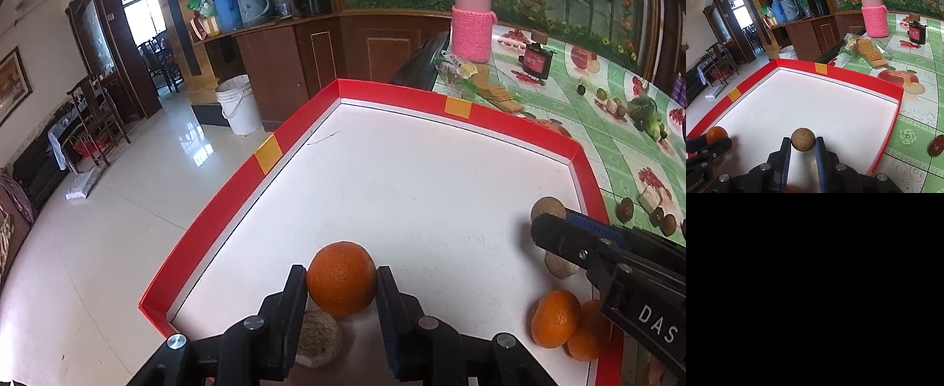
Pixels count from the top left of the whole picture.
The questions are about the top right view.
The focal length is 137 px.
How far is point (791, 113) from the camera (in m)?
0.192
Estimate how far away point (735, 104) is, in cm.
25.0
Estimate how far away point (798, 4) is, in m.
1.172
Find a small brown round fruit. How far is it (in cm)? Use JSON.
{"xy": [803, 143], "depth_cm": 10.8}
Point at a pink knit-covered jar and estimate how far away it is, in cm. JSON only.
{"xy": [874, 17], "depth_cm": 28.3}
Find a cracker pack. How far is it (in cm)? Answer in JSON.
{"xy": [872, 55], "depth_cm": 23.7}
